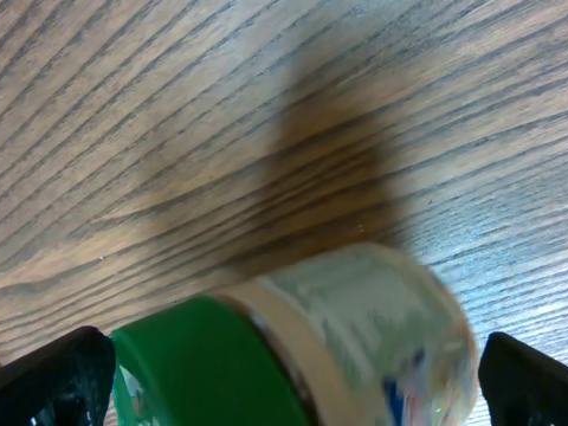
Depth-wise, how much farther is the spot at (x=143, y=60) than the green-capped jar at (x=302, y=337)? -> About 1.5 in further away.
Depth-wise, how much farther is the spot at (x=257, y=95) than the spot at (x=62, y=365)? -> About 1.9 in further away.
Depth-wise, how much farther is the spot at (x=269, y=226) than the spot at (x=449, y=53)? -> About 1.2 in further away.
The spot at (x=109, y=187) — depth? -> I'd say 5.9 in.
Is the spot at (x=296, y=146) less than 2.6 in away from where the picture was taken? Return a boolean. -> False
